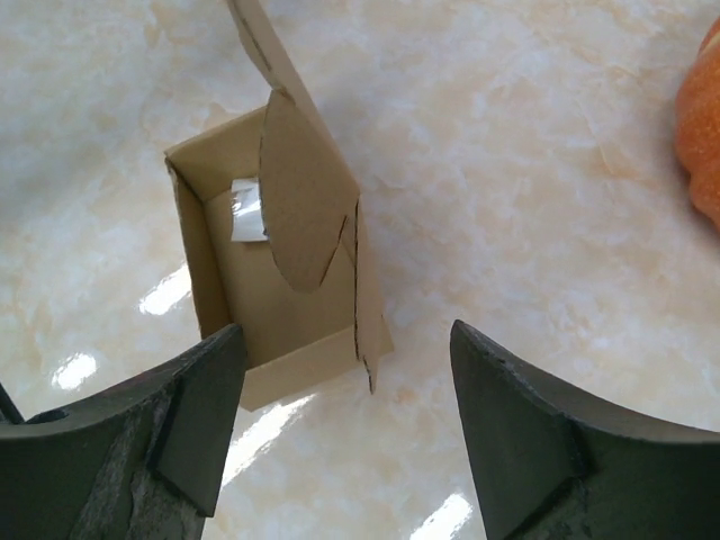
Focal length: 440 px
Q1. How far away is the box at column 316, row 244 from the hand's fingertips in centimeters?
A1. 4 centimetres

Q2. Is the orange pumpkin at column 699, row 95 inside 10 centimetres of the manipulator's finger tips?
A2. No

